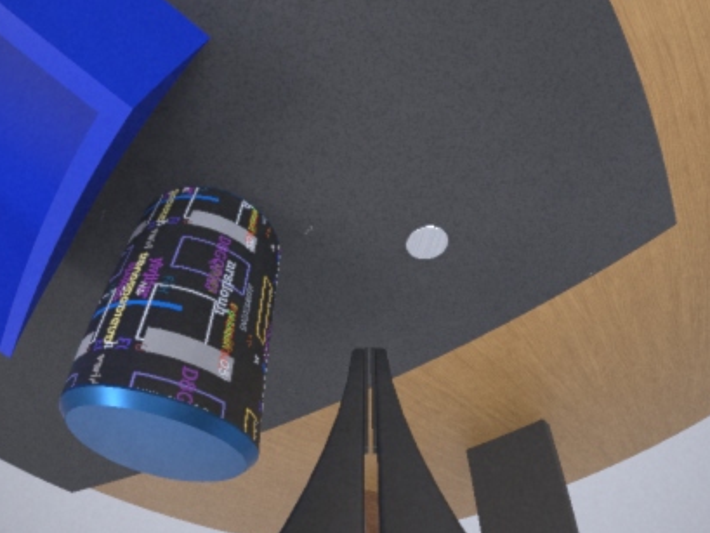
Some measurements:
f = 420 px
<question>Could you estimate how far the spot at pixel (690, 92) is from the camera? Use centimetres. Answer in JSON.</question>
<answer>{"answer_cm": 88.8}</answer>
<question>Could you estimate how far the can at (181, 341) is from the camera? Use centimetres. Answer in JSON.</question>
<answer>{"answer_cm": 12.2}</answer>
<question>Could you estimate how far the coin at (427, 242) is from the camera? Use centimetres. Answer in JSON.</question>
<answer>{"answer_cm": 20.8}</answer>
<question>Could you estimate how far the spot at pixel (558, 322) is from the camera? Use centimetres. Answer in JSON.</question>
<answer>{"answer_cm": 157.7}</answer>
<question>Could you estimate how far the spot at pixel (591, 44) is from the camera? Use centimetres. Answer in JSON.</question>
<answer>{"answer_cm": 13.8}</answer>
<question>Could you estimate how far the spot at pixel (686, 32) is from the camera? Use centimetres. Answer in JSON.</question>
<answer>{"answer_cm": 76.5}</answer>
